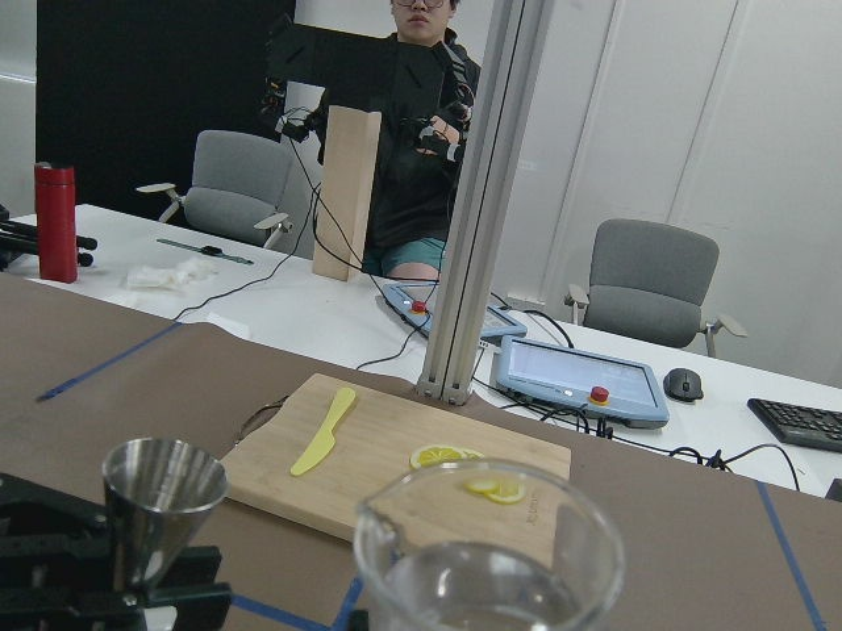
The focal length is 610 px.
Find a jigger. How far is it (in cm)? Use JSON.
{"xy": [165, 485], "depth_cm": 27.0}
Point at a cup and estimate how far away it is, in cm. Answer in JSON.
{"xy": [469, 544], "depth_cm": 33.2}
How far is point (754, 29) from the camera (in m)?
2.211
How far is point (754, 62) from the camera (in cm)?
224.5
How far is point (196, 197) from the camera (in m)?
2.551
